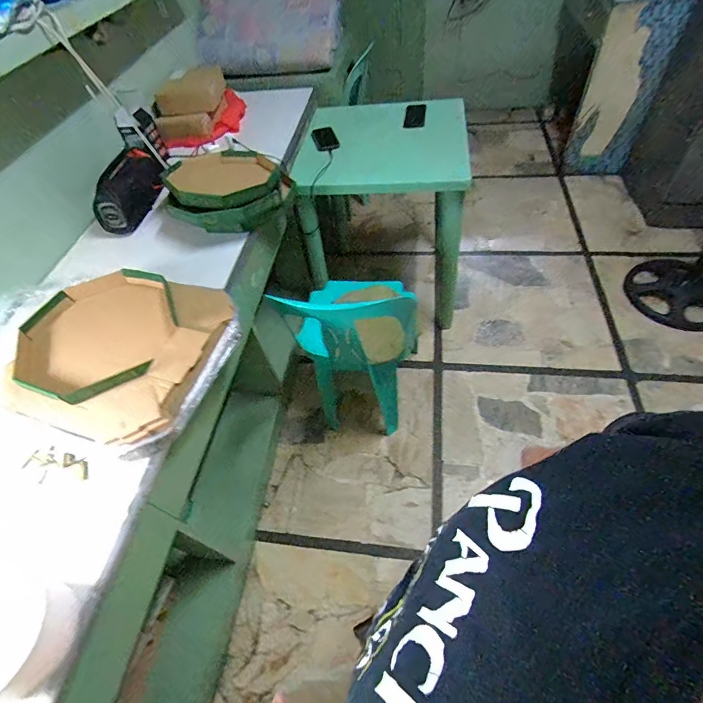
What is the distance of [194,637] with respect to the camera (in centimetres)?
113.9

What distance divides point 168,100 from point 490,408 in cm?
168.2

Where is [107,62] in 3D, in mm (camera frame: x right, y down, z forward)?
(-806, -955, 1303)

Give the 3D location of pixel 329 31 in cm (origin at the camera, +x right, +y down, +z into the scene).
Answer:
(-9.7, -144.5, 178.2)

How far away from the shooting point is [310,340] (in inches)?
48.58

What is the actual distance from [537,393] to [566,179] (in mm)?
1525

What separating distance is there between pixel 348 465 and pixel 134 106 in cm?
151.8

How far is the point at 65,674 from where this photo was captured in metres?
0.58

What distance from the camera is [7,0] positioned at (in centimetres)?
79.0

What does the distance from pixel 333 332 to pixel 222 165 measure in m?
0.75

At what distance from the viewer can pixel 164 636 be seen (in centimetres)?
110.2

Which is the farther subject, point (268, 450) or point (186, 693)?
point (268, 450)

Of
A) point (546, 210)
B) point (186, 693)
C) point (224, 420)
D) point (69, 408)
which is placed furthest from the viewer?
point (546, 210)

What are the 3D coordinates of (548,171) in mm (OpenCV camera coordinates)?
(1080, -987, 2168)

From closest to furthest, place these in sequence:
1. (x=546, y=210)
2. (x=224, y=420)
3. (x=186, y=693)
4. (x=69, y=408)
(x=69, y=408) → (x=186, y=693) → (x=224, y=420) → (x=546, y=210)

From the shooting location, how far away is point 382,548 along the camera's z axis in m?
1.26

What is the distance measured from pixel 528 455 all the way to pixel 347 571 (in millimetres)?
812

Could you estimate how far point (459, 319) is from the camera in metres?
1.76

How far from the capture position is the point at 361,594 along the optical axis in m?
1.20

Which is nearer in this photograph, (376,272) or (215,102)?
(215,102)

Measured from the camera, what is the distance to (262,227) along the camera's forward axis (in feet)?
3.90

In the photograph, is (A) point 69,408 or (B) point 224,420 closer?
(A) point 69,408

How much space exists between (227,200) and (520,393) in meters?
1.23
